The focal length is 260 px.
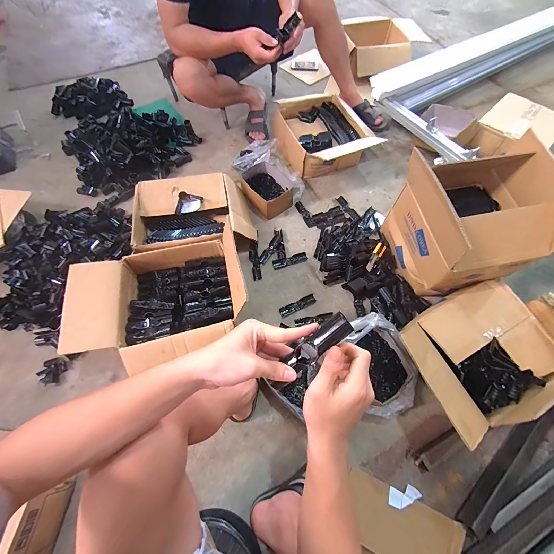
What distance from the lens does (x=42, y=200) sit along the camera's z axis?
1022mm

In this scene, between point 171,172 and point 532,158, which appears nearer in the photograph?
point 532,158

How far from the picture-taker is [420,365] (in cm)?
61.1

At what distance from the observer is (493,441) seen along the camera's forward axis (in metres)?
0.720

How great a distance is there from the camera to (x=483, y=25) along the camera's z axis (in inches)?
68.52

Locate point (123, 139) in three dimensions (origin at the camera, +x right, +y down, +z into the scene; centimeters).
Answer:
(-62.6, -56.0, 107.1)

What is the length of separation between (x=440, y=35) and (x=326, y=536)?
251.2cm

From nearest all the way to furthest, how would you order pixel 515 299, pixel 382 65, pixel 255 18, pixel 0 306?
pixel 515 299
pixel 0 306
pixel 255 18
pixel 382 65

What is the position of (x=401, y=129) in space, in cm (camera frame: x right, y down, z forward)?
(60.6, -71.9, 128.1)

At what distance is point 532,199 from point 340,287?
0.561m

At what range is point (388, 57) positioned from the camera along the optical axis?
138.6cm

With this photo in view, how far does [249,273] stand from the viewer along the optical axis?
946 mm

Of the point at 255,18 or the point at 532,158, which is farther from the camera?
the point at 255,18

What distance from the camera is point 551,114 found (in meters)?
1.094

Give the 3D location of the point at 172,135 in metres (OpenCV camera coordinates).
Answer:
(-0.485, -0.653, 1.215)

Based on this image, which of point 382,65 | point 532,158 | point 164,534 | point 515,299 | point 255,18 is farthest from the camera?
point 382,65

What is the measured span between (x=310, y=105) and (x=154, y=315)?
3.667 feet

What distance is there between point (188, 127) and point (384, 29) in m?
1.311

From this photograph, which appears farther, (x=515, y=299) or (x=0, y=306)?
(x=0, y=306)

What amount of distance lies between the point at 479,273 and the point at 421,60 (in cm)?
109.7

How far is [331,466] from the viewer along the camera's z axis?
32.8 cm

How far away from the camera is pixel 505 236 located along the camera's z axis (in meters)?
0.650

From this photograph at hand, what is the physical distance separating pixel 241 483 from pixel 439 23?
272.3 cm
